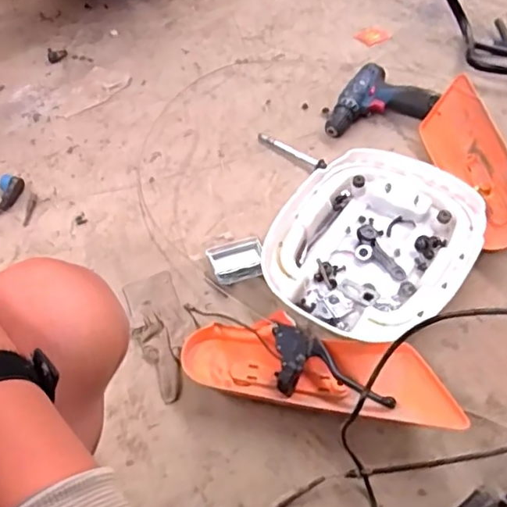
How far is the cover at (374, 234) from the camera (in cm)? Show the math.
Opposite edges: (289, 198), (457, 290)
Real span ≈ 30.8 cm
Span in pixels = √((457 - 289)² + (290 - 198)²) = 192 px
Focal length ≈ 550 px
Depth = focal length × real span / span in pixels = 550 × 30.8 / 192 = 88.2 cm
